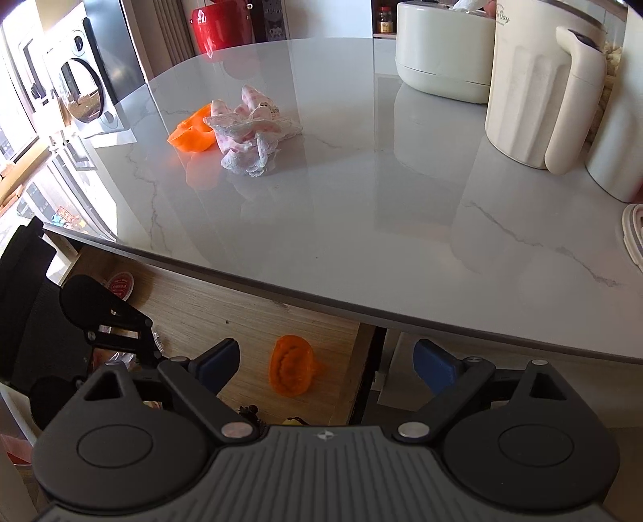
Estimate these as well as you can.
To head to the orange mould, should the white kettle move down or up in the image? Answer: down
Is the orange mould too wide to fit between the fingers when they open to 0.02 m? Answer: yes
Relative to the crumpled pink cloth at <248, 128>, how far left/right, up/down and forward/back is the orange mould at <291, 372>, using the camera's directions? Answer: right: 0.020 m, then down: 0.205 m, then forward: 0.103 m
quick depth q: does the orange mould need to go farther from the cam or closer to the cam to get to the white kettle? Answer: closer
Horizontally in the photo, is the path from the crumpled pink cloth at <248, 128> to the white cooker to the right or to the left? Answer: right
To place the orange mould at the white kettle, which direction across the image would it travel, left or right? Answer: right
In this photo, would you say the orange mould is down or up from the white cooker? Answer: down
